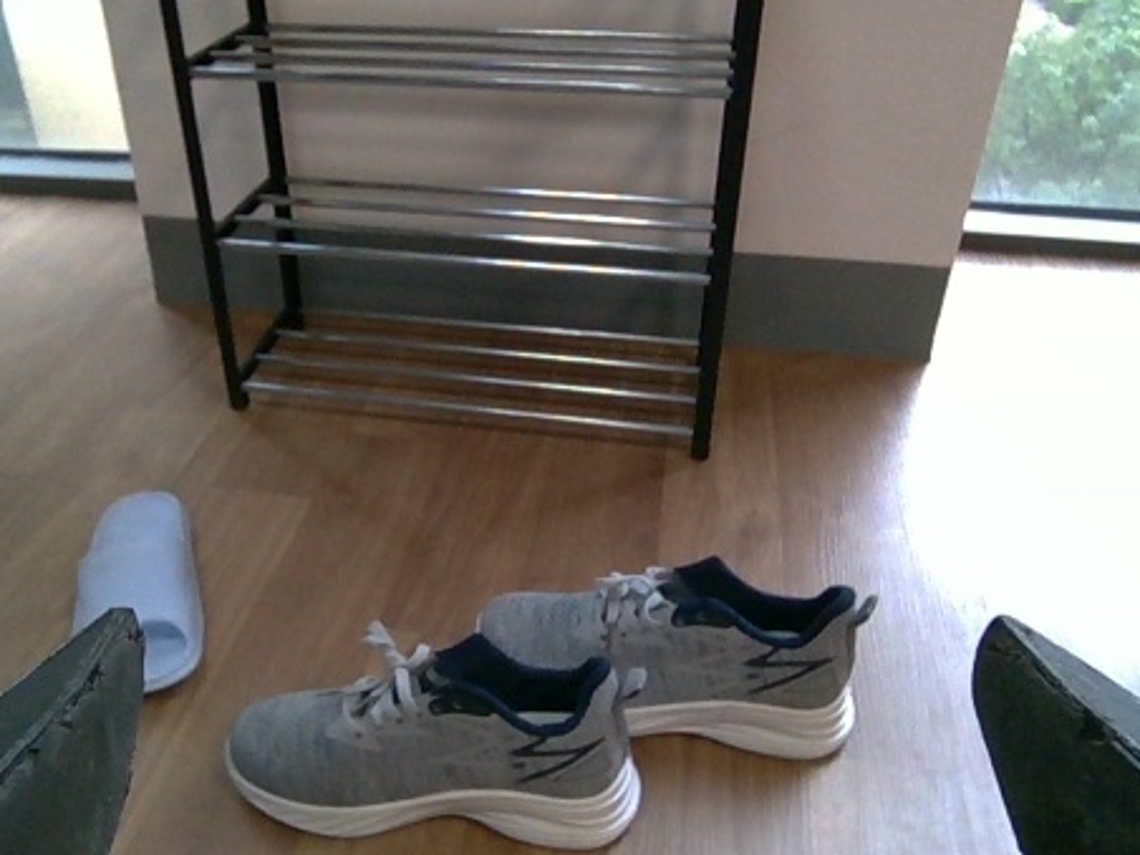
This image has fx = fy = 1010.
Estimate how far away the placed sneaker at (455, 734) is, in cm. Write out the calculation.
Actual size ≈ 25.9 cm
Edges: (234, 723), (627, 744)
Apparent size = sqrt((627 - 234)^2 + (744 - 723)^2) = 394 px
Depth = focal length * actual size / apparent size = 1010 * 25.9 / 394 = 66.4 cm
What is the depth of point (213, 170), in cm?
118.2
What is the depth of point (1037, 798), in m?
0.09
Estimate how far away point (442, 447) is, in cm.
100.6
